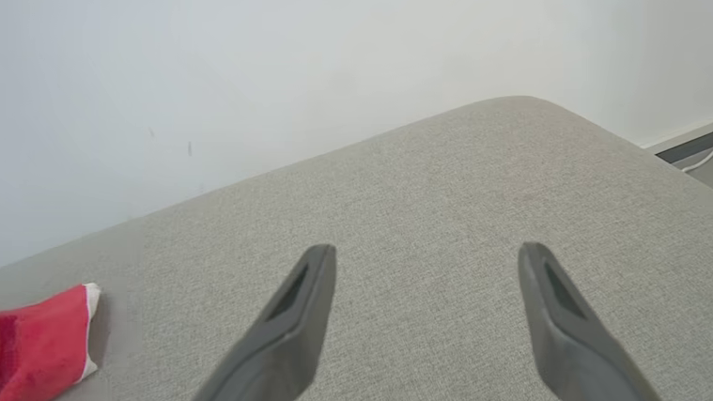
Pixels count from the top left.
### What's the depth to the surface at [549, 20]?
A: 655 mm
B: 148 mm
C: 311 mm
A

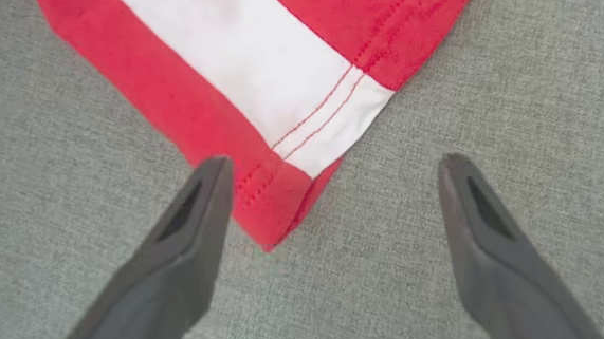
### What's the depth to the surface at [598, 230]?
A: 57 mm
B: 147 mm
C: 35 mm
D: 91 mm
B

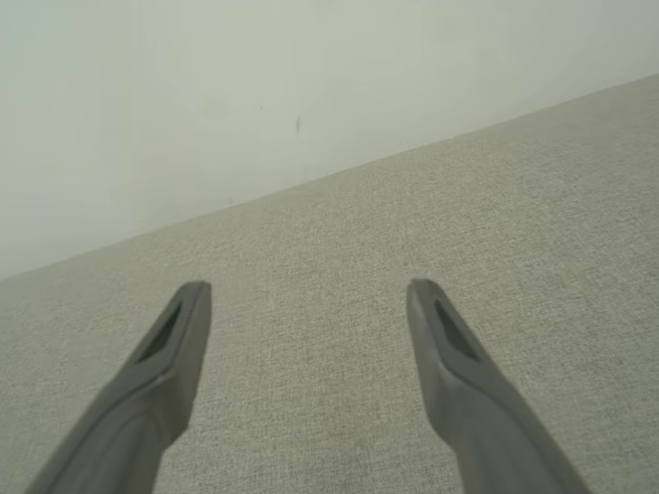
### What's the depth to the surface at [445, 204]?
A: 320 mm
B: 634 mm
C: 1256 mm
A

